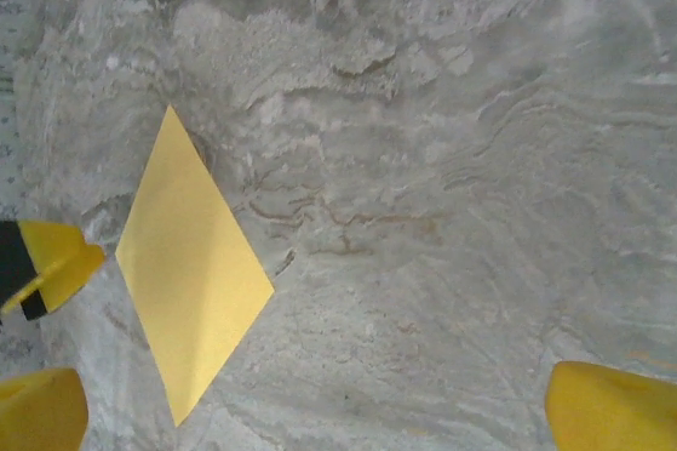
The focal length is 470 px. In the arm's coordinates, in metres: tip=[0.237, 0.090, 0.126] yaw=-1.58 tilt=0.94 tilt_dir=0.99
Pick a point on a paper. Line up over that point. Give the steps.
Paper: pixel (189, 281)
Spot straight below the gripper: (555, 306)
Error right in the picture ≈ -0.274 m
Error up in the picture ≈ -0.017 m (measured parallel to the ground, though from here the point appears above the landing spot)
Picture right, in the arm's axes = (cos(yaw), sin(yaw)) = (cos(-1.58), sin(-1.58)) = (-0.009, -1.000)
Picture up, in the arm's axes = (-sin(yaw), cos(yaw)) = (1.000, -0.009)
Move = error right × picture right + error up × picture up = -0.274 × (-0.009, -1.000) + (-0.017) × (1.000, -0.009) = (-0.015, 0.274) m
Target = tip + move = (0.237, 0.090) + (-0.015, 0.274) = (0.222, 0.364) m
Distance to move = √((-0.015)² + 0.274²) = 0.274 m
Lined up already (within 0.02 m)? 0.274 ≥ 0.02, so no
